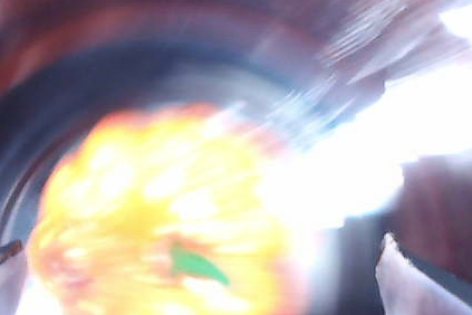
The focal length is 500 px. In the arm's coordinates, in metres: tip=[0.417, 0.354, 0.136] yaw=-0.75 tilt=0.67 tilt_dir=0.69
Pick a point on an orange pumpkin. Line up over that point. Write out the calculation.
Orange pumpkin: at (162, 250)
Where the gripper would land: (201, 256)
Error right in the picture ≈ -0.011 m
Error up in the picture ≈ 0.001 m
Picture right, in the arm's axes = (cos(yaw), sin(yaw)) = (cos(-0.75), sin(-0.75)) = (0.732, -0.682)
Picture up, in the arm's axes = (-sin(yaw), cos(yaw)) = (0.682, 0.732)
Move = error right × picture right + error up × picture up = -0.011 × (0.732, -0.682) + 0.001 × (0.682, 0.732) = (-0.007, 0.008) m
New position = tip + move = (0.417, 0.354) + (-0.007, 0.008) = (0.410, 0.362) m
Length of the move = √((-0.007)² + 0.008²) = 0.011 m
Lined up to begin with (within 0.02 m)? 0.011 < 0.02, so yes
